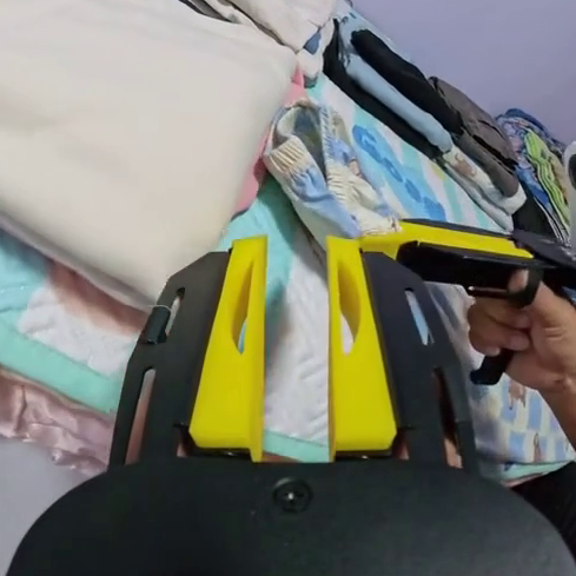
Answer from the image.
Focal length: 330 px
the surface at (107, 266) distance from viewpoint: 133 millimeters.
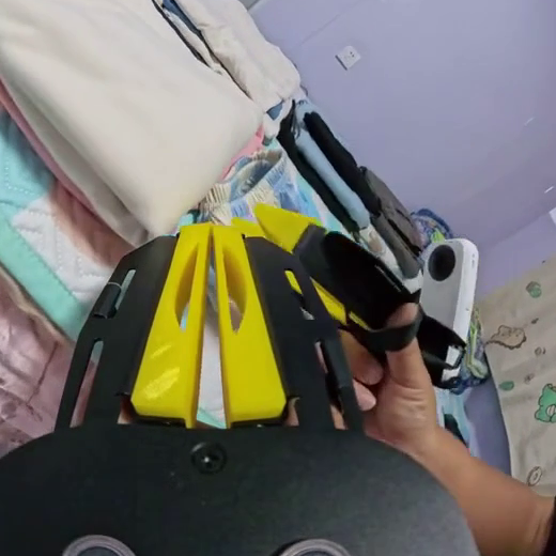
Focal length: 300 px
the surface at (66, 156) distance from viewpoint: 132 millimeters.
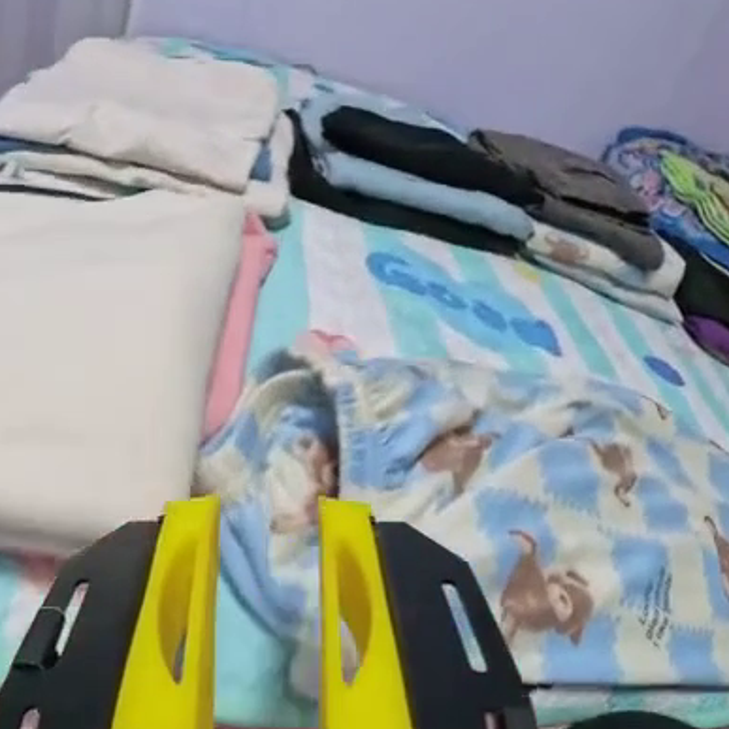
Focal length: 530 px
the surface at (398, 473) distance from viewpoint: 323 millimeters.
